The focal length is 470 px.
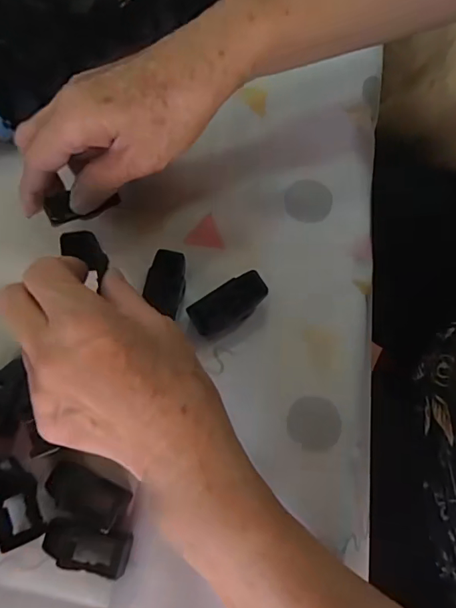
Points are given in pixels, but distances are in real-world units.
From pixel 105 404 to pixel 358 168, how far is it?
231 millimetres

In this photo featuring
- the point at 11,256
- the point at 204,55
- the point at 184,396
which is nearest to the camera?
the point at 184,396

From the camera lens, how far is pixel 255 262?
30.9cm

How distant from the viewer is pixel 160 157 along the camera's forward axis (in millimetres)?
259

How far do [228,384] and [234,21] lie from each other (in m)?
0.201

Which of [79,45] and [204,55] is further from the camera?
[79,45]

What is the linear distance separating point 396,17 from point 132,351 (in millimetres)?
229

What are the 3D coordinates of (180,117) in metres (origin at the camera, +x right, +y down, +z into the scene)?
(-0.025, -0.099, 0.248)

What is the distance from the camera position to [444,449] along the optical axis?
328 mm

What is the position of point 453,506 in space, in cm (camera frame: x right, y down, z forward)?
(15.7, 14.1, 32.4)

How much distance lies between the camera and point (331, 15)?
0.242 m

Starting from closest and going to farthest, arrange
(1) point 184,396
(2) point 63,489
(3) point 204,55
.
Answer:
(1) point 184,396 < (3) point 204,55 < (2) point 63,489

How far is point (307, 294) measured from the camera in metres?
0.303

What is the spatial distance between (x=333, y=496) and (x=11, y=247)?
260mm

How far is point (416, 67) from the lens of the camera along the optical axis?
16.44 inches

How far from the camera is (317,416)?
0.934ft

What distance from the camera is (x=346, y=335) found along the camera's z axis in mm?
295

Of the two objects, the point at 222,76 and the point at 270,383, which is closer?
the point at 222,76

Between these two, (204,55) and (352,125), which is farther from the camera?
(352,125)

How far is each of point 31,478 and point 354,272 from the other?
23.8cm

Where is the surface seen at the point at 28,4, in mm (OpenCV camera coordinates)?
(-138, -207, 321)

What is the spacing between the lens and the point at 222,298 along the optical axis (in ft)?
0.951

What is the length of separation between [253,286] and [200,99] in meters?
0.111
